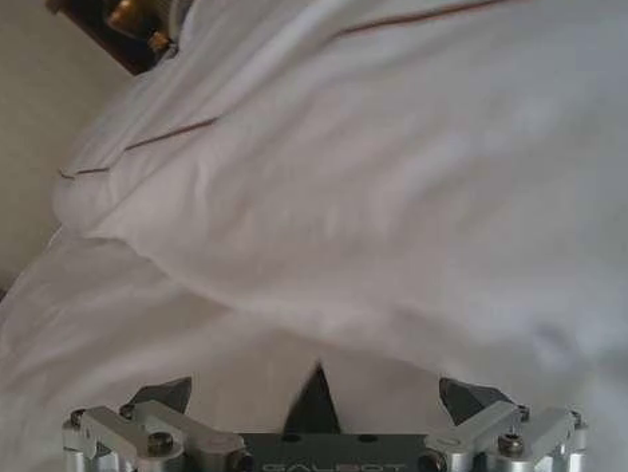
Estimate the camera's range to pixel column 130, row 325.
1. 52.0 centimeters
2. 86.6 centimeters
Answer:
1
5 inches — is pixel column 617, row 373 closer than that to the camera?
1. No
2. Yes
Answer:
1
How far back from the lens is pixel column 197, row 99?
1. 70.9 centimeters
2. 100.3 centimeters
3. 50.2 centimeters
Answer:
3
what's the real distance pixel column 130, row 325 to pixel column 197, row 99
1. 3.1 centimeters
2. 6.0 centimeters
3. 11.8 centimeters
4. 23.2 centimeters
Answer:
4
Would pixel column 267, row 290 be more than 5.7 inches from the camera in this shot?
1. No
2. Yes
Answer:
2
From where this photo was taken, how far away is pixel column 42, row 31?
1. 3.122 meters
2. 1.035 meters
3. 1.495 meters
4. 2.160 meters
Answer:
1
